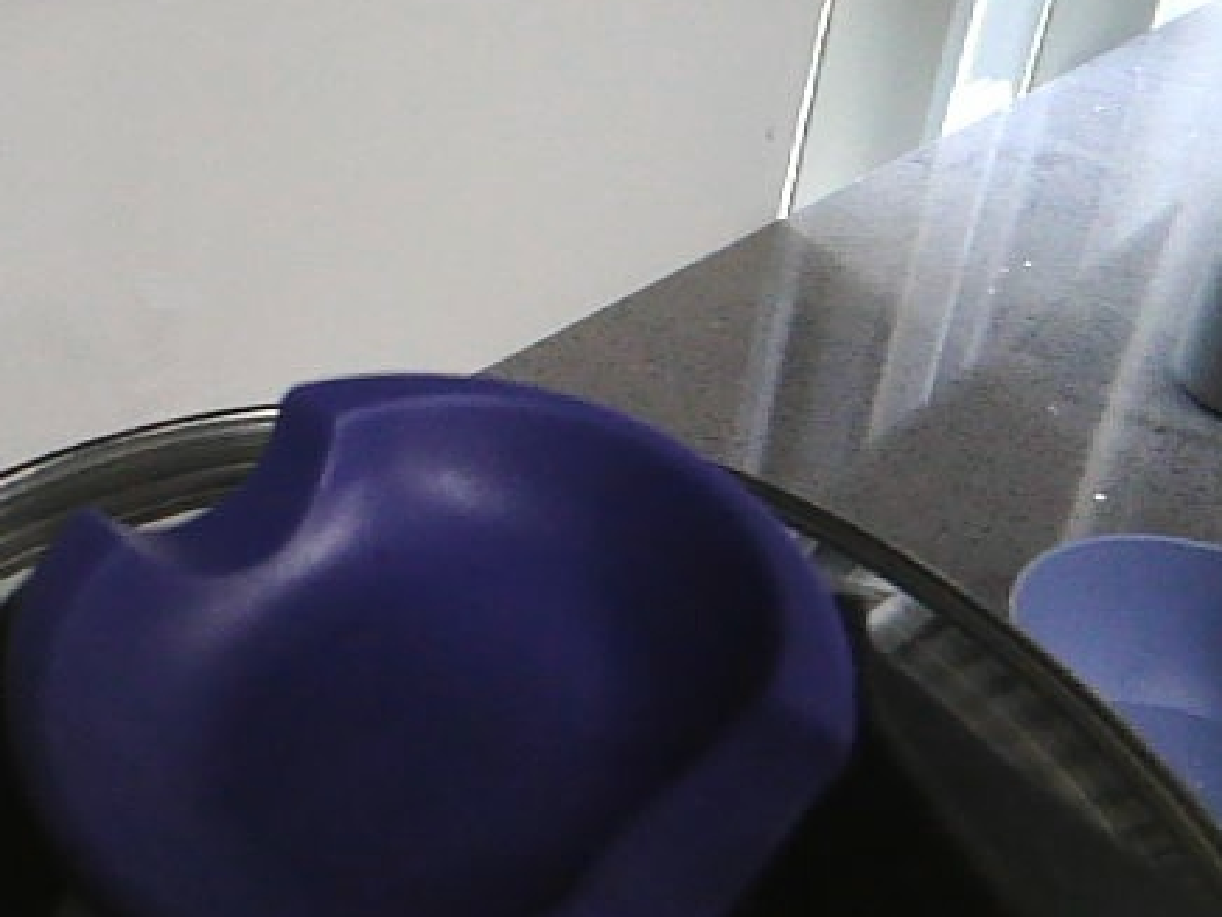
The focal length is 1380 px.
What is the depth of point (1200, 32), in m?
1.290
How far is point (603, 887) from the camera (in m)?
0.085
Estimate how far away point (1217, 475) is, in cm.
63.3
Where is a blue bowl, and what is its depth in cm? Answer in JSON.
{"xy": [447, 724], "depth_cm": 10.4}
